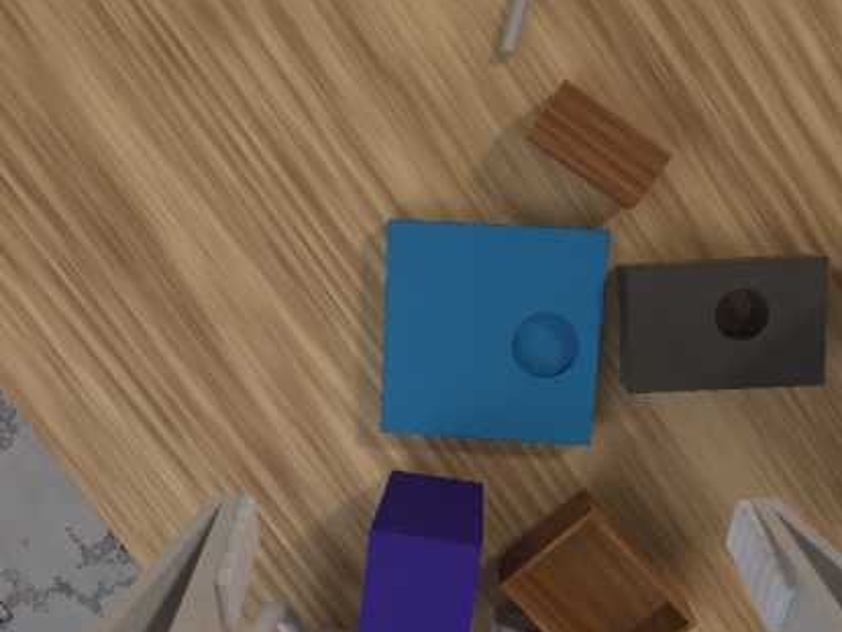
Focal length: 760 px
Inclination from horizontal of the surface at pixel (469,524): 90°
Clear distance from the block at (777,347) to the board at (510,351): 0.6 centimetres
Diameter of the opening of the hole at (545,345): 2.8 centimetres
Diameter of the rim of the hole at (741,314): 2.1 centimetres
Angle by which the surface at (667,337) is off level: 0°
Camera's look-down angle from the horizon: 81°
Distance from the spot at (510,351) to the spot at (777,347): 10.8 centimetres
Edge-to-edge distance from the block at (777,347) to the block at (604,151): 2.3 centimetres
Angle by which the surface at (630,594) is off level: 0°
